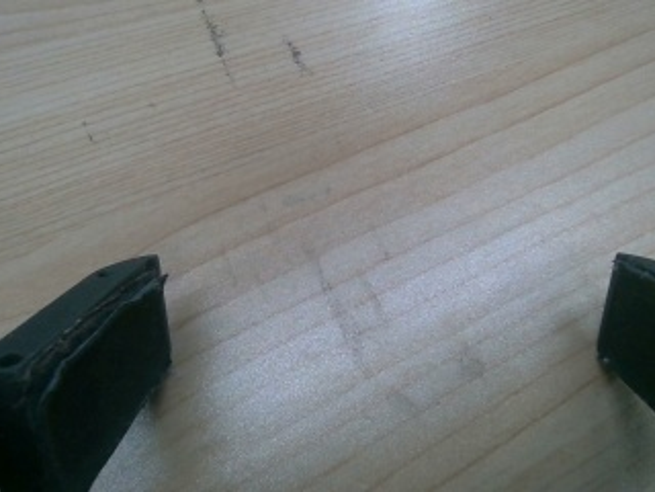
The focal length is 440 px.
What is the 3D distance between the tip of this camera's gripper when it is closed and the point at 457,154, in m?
0.038

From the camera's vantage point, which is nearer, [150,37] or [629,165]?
[629,165]

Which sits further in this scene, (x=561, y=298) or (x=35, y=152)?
(x=35, y=152)

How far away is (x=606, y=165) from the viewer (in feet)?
0.379

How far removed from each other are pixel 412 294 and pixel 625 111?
0.084m

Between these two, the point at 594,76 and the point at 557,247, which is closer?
the point at 557,247

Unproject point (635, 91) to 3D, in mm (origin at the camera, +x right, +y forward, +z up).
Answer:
(89, 126, 45)

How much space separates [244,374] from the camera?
0.311 feet

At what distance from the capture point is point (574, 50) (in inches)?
5.25

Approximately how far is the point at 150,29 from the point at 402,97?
8.3cm

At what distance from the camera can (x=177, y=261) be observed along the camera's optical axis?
106 millimetres

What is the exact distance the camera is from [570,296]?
10.1 centimetres

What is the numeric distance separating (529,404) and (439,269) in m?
0.034

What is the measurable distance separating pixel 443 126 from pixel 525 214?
3.3cm

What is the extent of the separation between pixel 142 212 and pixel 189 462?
60 mm

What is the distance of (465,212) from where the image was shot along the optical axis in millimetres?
110

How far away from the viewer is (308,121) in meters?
0.123

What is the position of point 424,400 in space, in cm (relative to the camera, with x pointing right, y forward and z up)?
(2.0, 9.2, -3.2)

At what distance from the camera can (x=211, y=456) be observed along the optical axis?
0.088 m

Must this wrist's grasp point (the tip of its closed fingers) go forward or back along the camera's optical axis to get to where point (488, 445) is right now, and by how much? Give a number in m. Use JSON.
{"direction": "back", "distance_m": 0.025}

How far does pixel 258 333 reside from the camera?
99 millimetres

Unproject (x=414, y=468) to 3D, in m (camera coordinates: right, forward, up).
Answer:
(0.017, 0.086, -0.044)

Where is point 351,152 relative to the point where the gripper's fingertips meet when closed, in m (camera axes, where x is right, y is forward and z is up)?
(-0.006, 0.006, 0.031)

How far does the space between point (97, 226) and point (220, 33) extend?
0.236 ft

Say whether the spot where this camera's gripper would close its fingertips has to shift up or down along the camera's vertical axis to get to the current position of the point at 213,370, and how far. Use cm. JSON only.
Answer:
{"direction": "down", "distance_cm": 2.0}

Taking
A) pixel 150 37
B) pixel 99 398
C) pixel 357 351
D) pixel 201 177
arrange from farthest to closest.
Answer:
pixel 150 37, pixel 201 177, pixel 357 351, pixel 99 398

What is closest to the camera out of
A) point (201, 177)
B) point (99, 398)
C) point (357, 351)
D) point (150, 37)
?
point (99, 398)
